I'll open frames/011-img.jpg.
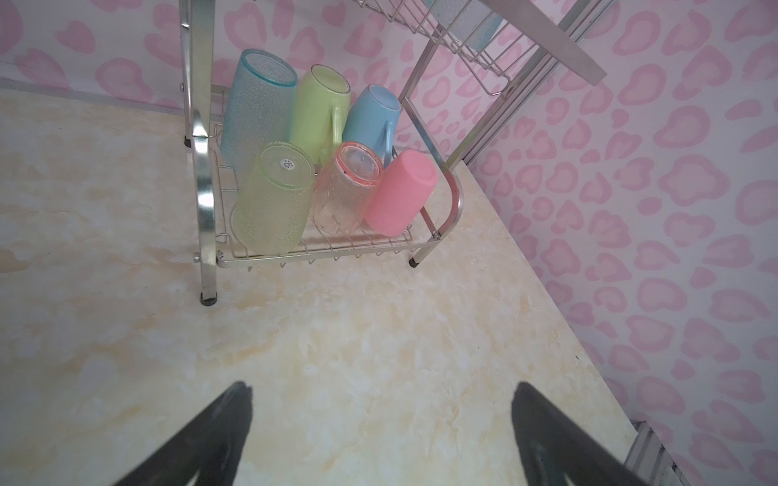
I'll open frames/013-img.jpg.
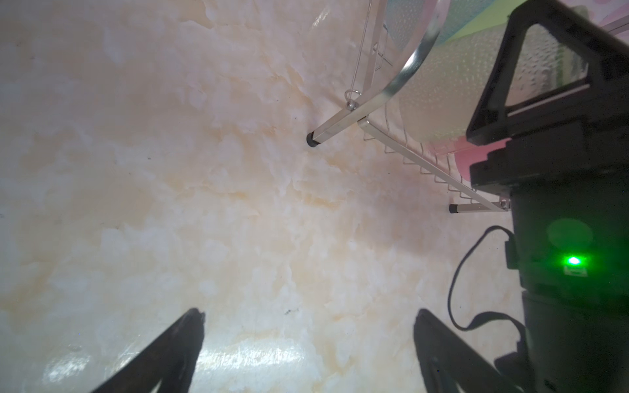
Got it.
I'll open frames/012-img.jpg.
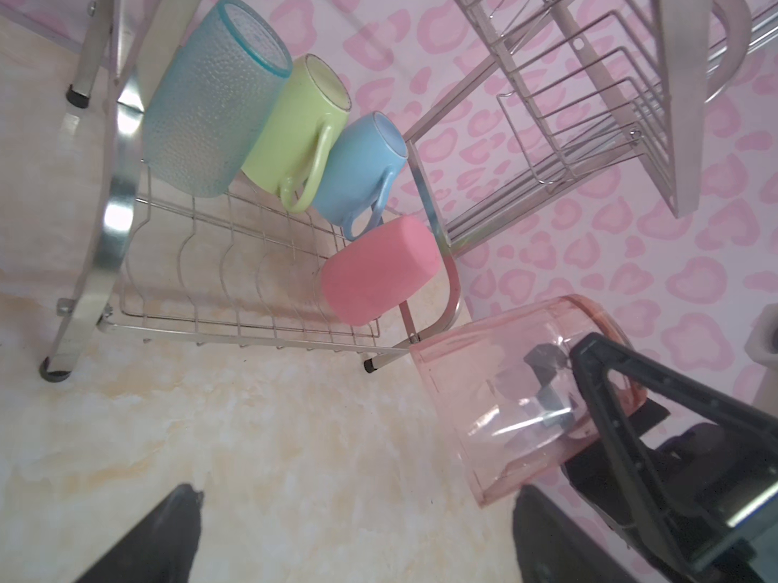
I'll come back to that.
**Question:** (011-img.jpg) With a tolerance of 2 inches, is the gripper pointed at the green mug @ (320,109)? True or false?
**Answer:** False.

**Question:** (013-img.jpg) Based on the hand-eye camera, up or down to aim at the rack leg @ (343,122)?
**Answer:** Shift up.

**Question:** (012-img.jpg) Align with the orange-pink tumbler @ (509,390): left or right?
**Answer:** It's right for the orange-pink tumbler @ (509,390).

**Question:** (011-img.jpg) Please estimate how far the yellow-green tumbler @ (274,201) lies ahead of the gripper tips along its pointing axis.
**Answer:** Approximately 7.0 inches.

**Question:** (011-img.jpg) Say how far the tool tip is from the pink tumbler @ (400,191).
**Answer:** That's about 11.2 inches.

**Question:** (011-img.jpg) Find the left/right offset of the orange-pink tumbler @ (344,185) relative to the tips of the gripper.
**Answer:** It's 1.4 inches left.

